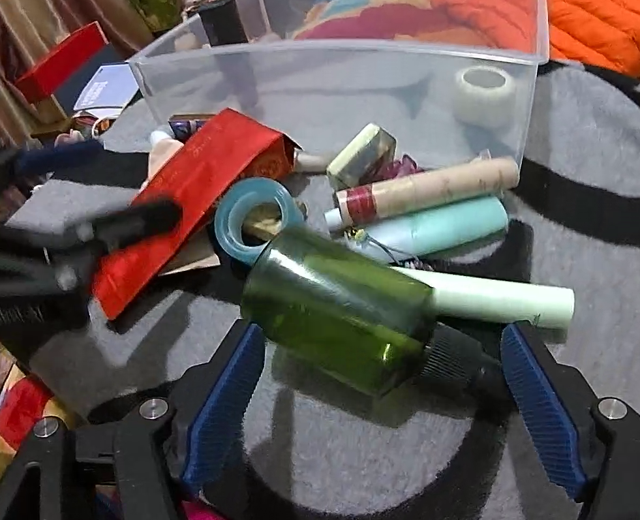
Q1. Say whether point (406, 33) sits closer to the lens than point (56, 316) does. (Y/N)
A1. N.

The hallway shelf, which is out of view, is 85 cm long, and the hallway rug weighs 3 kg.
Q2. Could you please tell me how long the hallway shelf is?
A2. The hallway shelf is 85 cm long.

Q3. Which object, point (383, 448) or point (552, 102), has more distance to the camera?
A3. Point (552, 102).

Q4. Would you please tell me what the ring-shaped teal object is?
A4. It looks like a roll of tape.

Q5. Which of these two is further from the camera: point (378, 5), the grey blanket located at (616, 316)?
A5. Point (378, 5).

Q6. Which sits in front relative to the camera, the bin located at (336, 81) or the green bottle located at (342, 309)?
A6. The green bottle.

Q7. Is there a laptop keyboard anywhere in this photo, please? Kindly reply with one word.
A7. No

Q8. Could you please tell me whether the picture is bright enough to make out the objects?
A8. Yes, the scene is lit well enough to make out the objects clearly.

